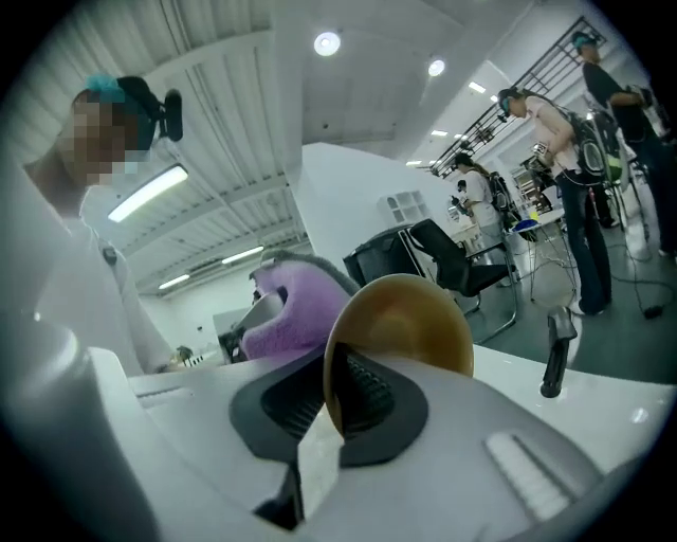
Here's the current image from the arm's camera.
* **more distant of point <417, 260> / point <398, 144>:** point <398, 144>
* **depth order point <392, 167> vs point <327, 251> - farther:** point <392, 167>
* **point <395, 263> z distance from camera (m):** 1.36
* **estimated depth of point <229, 148> (m):** 1.42
* **point <190, 188> distance to camera (m):** 1.65
* **point <190, 188>–point <395, 263> distance (m):** 2.72
